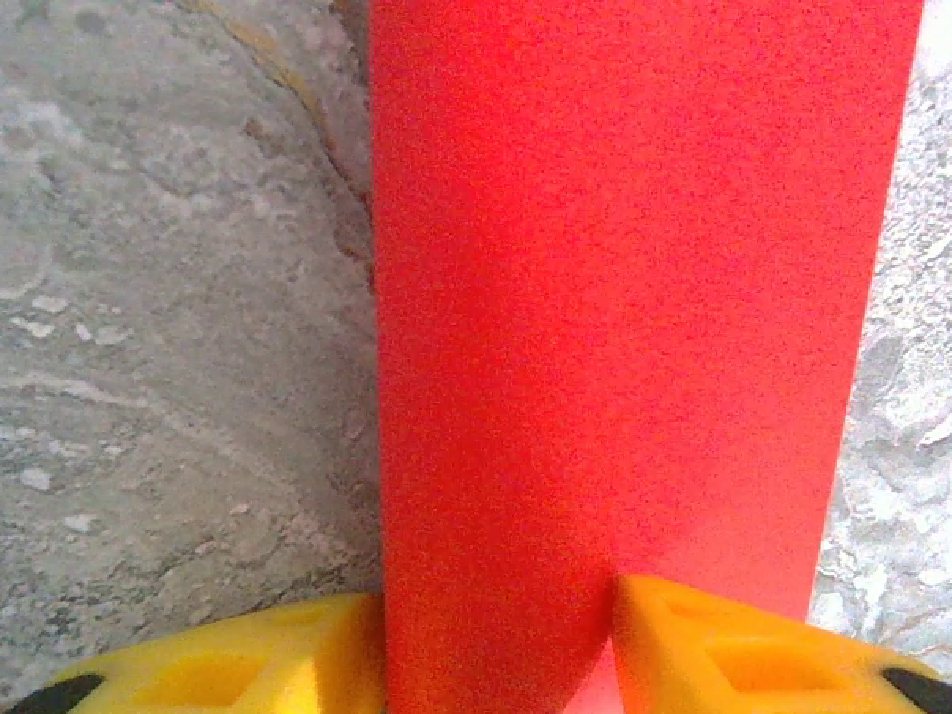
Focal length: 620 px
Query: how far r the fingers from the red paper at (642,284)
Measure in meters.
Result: 0.053 m
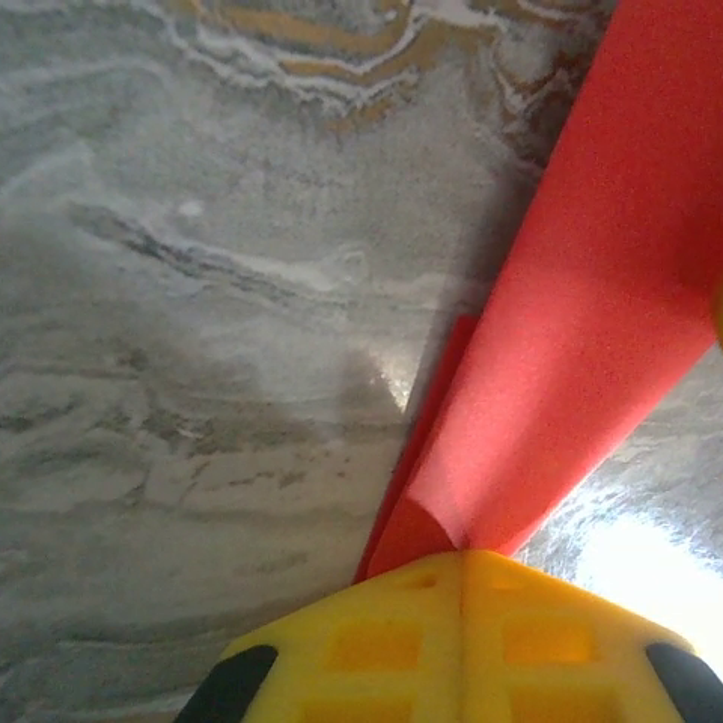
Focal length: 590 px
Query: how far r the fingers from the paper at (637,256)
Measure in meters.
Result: 0.057 m
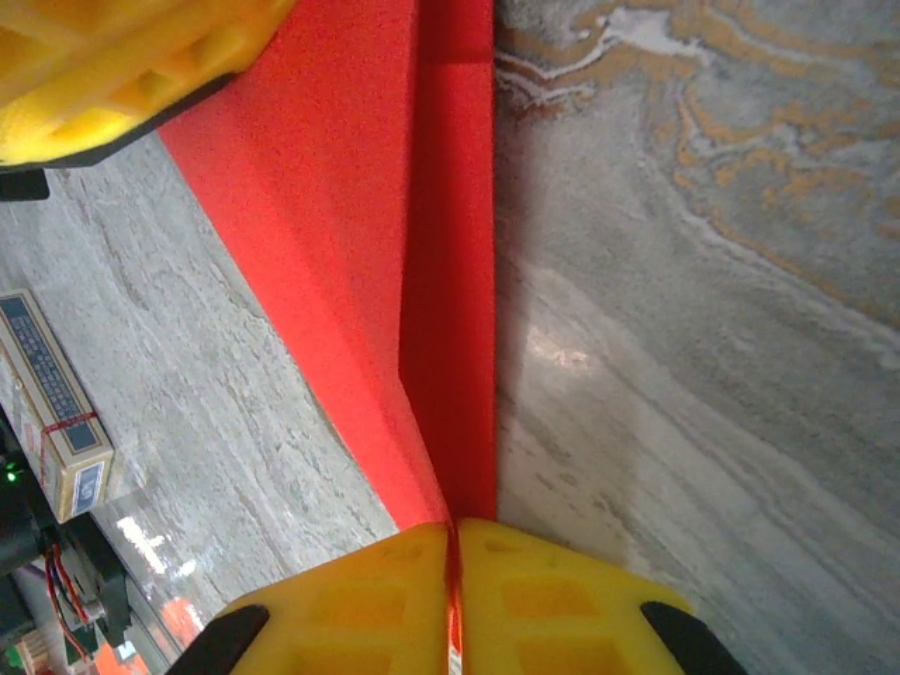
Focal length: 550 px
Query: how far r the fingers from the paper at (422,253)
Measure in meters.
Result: 0.050 m
